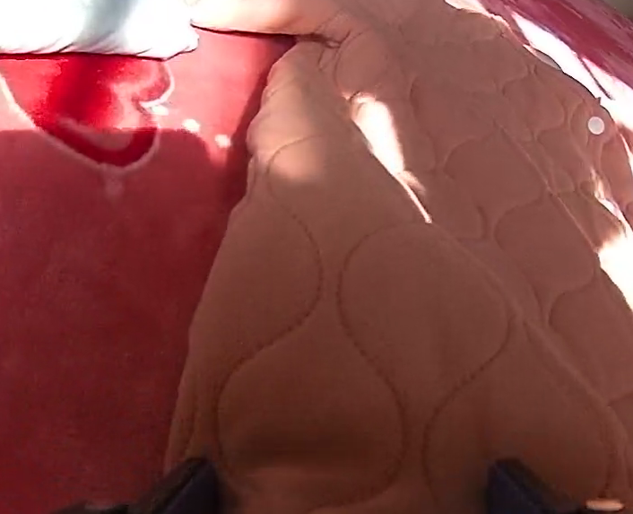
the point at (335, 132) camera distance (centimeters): 21.0
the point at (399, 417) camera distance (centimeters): 13.8
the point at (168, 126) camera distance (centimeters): 25.1
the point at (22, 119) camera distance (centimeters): 21.7
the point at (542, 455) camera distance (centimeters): 13.8
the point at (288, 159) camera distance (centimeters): 19.4
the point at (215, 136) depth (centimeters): 26.0
